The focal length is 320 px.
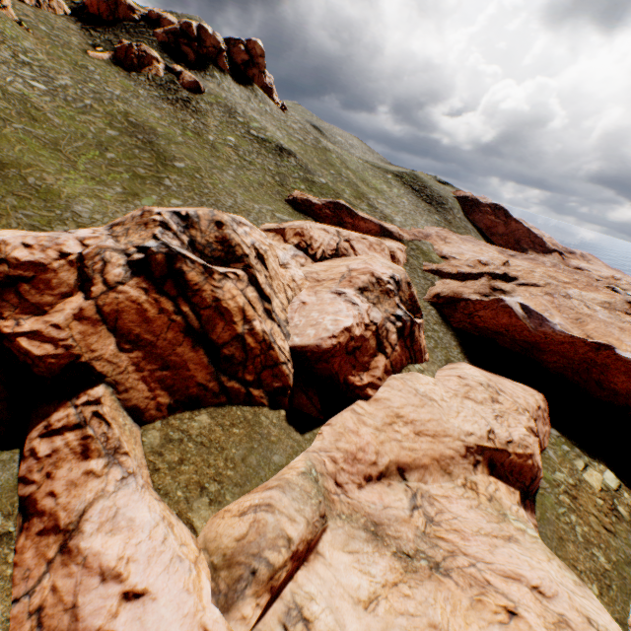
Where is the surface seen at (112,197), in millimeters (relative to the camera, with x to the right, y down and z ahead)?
(-16707, -9715, 26016)

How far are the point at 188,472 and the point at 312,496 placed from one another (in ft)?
19.3

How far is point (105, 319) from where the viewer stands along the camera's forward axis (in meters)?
14.8

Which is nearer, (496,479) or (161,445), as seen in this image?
(161,445)

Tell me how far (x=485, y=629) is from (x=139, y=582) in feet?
41.6

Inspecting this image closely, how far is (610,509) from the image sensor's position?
25375 millimetres

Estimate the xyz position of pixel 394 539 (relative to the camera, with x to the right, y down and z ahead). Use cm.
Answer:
(378, 1068, 1502)

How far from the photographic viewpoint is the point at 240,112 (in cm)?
5041

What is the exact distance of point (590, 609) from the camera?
12617 millimetres

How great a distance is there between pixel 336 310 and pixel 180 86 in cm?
4516

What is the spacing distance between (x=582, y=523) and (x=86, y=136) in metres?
52.7

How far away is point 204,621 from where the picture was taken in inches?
396

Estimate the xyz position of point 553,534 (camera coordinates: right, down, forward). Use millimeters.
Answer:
(15848, 14602, 21000)

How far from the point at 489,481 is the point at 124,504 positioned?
65.5 ft

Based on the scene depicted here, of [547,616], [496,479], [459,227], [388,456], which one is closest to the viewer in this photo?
[547,616]

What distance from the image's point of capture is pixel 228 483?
49.6 ft

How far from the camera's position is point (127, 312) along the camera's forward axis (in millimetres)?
15305

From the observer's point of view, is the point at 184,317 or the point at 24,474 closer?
the point at 24,474

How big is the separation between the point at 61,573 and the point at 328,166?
59063 mm

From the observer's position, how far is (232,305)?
60.0 ft

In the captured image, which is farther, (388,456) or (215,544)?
(388,456)

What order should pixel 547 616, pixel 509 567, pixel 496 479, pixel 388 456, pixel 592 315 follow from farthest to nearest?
pixel 592 315 → pixel 496 479 → pixel 388 456 → pixel 509 567 → pixel 547 616

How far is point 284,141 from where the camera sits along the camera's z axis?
5328 centimetres
